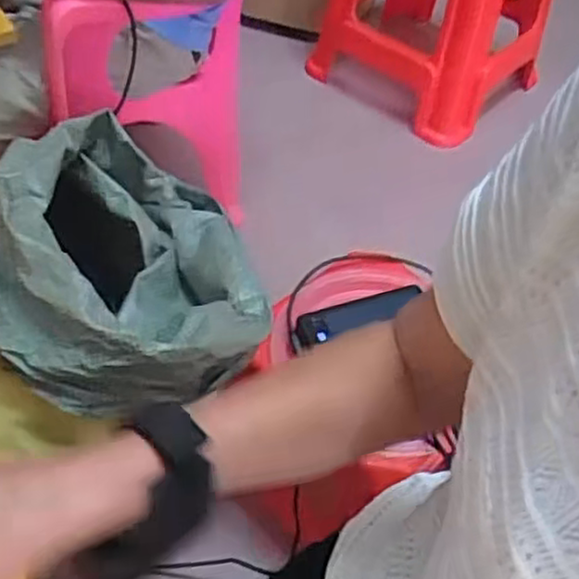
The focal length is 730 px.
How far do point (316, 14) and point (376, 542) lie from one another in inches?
53.79

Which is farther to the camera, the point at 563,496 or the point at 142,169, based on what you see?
the point at 142,169

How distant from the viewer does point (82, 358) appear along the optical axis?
569mm

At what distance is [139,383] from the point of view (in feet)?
1.950

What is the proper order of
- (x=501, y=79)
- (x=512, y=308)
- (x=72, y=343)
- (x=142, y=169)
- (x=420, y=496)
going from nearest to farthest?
(x=512, y=308), (x=420, y=496), (x=72, y=343), (x=142, y=169), (x=501, y=79)

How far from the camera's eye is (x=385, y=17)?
1790 mm

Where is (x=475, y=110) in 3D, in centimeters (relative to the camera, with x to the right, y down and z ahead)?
(37.7, -36.3, 149.5)

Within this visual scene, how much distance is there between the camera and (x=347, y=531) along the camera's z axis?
0.502m

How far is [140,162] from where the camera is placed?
0.829 meters

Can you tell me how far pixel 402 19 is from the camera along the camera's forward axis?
1.808 meters

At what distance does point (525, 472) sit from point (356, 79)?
1430 millimetres

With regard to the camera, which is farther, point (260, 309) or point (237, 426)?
point (260, 309)

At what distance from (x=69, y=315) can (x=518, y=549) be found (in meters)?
0.410

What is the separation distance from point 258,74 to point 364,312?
95.8 centimetres

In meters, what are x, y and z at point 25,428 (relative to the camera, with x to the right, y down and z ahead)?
(-0.228, 0.120, 0.622)

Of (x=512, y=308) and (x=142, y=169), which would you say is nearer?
(x=512, y=308)

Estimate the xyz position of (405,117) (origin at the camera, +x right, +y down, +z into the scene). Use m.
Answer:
(0.255, -0.380, 1.619)

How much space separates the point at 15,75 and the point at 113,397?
1.340ft

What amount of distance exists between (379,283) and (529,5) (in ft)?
3.454

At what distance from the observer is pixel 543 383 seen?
0.257 metres

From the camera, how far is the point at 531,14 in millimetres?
1628

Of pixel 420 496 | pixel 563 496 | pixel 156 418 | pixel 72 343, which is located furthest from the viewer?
pixel 72 343

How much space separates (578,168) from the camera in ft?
0.776
